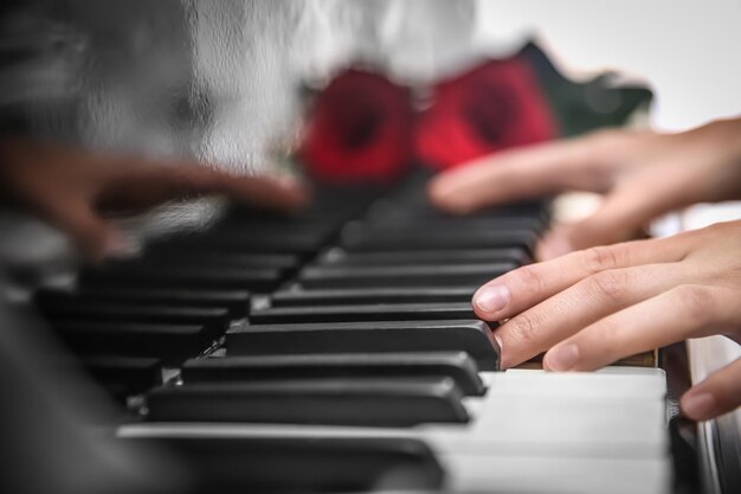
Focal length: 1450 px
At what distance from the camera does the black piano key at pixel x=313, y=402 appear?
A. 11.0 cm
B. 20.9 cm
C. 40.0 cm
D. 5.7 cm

C

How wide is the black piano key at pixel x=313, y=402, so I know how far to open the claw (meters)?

0.012 m

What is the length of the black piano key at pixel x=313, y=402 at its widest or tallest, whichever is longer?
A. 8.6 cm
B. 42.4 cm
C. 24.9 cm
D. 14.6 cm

A

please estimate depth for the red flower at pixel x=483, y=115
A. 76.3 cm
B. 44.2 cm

A

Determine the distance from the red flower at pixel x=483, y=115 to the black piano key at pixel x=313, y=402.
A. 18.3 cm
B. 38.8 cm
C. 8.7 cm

B

